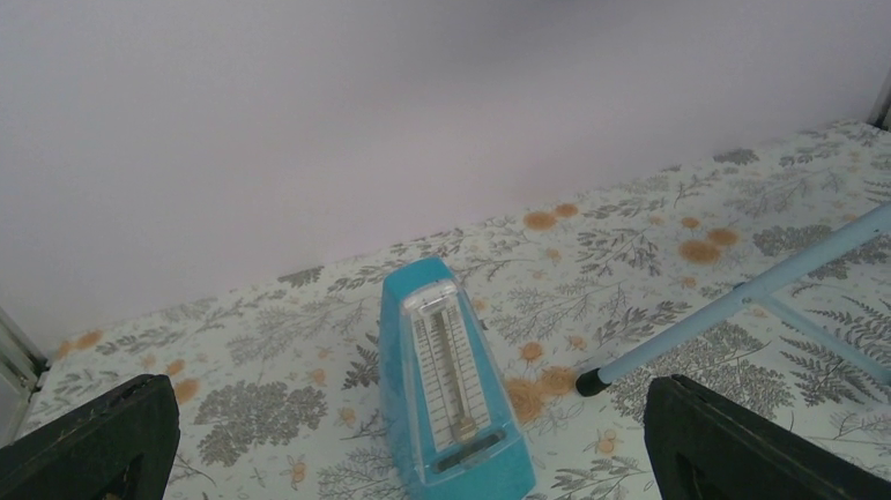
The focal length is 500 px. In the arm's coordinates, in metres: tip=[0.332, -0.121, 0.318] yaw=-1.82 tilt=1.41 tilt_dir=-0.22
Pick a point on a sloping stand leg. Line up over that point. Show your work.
Sloping stand leg: at (647, 350)
Where the gripper would land: below the image
Gap right in the image: about 0.154 m
Gap up in the image: about 0.220 m
Image right, in the arm's axes = (cos(yaw), sin(yaw)) = (cos(-1.82), sin(-1.82)) = (-0.247, -0.969)
Image up, in the arm's axes = (-sin(yaw), cos(yaw)) = (0.969, -0.247)
Move = gap right * image right + gap up * image up = 0.154 * (-0.247, -0.969) + 0.220 * (0.969, -0.247) = (0.175, -0.204) m
Target = tip + move = (0.332, -0.121) + (0.175, -0.204) = (0.507, -0.325) m
Distance to move = sqrt(0.175^2 + (-0.204)^2) = 0.269 m
Lined up before moving (within 0.02 m)? 0.269 >= 0.02, so no
